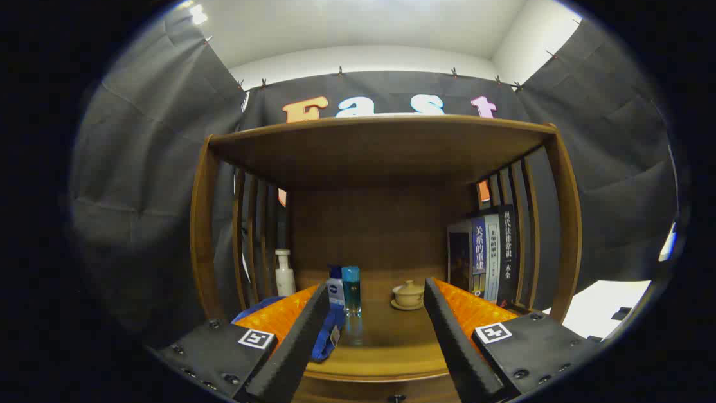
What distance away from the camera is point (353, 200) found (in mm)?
577

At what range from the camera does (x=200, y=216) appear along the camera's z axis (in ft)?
0.802

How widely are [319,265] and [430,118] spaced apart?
49.4cm

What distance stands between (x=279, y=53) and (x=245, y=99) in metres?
0.830

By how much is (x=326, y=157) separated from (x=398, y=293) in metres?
0.369

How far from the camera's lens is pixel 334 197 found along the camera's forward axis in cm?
58.4

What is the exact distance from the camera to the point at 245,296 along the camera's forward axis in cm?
31.0

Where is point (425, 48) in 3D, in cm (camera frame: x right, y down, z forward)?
(53.5, -149.7, 125.2)

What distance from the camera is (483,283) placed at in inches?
12.90

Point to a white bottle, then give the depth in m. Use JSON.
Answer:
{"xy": [285, 272], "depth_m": 0.439}

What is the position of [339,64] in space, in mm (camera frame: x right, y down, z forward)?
(-167, -1174, 1255)

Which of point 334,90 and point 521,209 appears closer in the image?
point 521,209

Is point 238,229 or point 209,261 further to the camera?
point 238,229

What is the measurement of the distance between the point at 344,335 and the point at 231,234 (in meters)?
0.837

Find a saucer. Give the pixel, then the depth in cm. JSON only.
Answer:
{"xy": [406, 306], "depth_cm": 42.4}

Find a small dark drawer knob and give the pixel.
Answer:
[396, 402]

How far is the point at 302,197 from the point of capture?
1.940 ft

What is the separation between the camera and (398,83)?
94.4cm

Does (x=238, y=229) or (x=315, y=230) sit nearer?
(x=238, y=229)

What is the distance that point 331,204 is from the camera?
1.907 ft
